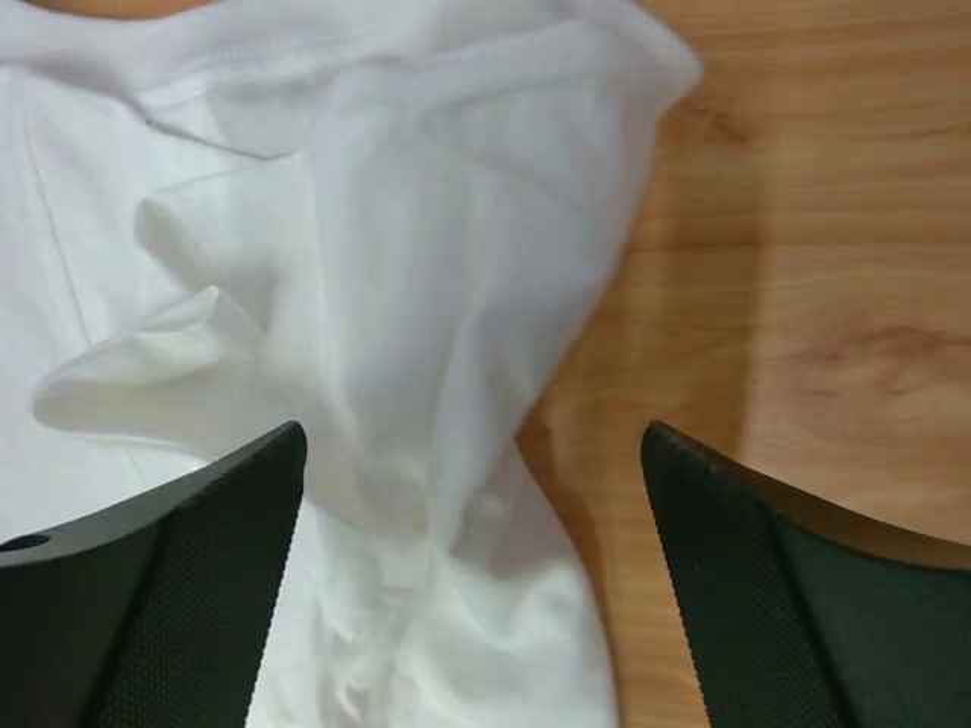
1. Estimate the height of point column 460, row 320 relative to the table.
1.3 inches
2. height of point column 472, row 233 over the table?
1.4 inches
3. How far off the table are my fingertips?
1.1 inches
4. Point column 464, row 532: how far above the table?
1.4 inches
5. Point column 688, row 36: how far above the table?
0.0 inches
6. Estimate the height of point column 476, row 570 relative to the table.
1.2 inches
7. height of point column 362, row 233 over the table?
1.3 inches
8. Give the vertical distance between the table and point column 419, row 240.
1.3 inches
